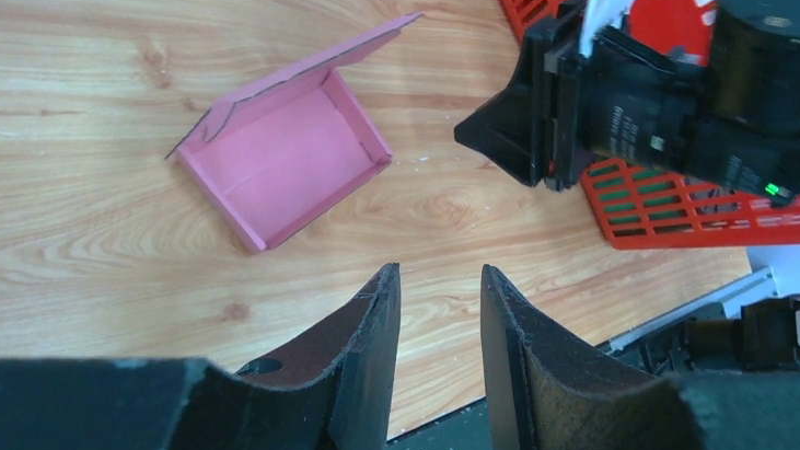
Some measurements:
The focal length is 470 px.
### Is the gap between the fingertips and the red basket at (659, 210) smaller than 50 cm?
yes

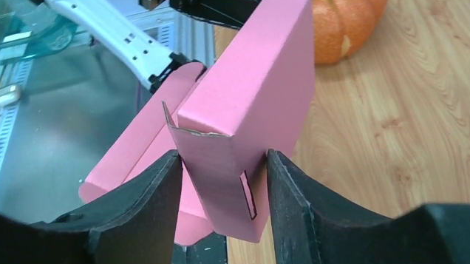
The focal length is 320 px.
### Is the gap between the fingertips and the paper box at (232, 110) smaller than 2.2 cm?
no

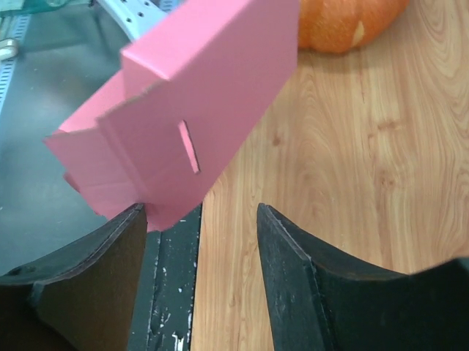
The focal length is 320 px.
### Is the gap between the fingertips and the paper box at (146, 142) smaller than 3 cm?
no

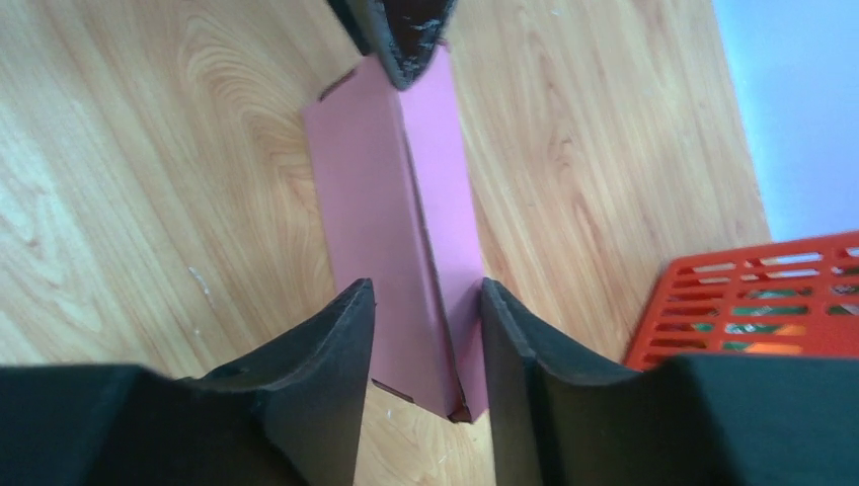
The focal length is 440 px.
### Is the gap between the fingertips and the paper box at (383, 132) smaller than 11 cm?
yes

